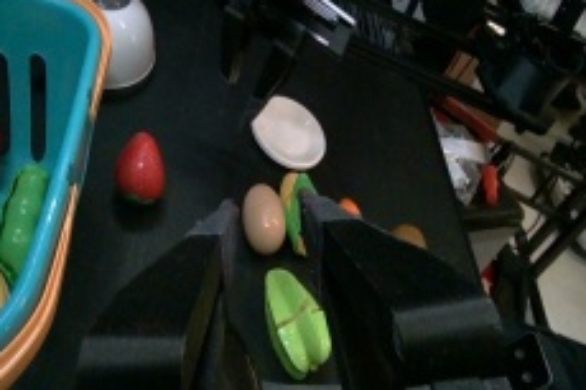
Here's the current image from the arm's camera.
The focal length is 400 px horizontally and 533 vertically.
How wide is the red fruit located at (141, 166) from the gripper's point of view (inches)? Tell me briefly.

Probably around 1.7in.

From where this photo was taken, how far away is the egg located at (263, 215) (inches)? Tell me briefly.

15.3in.

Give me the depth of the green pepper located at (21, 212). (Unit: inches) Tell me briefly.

12.2in or so.

